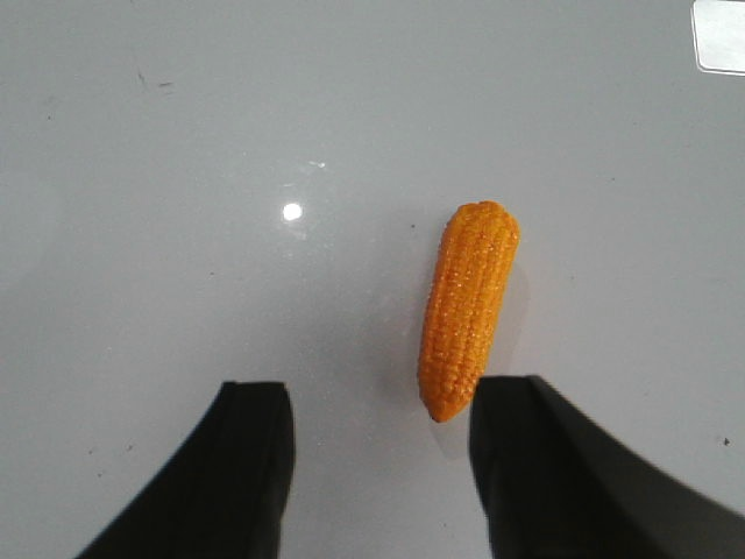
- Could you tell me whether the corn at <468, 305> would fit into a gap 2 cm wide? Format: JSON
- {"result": false}
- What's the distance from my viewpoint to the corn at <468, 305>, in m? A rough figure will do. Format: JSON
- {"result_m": 0.33}
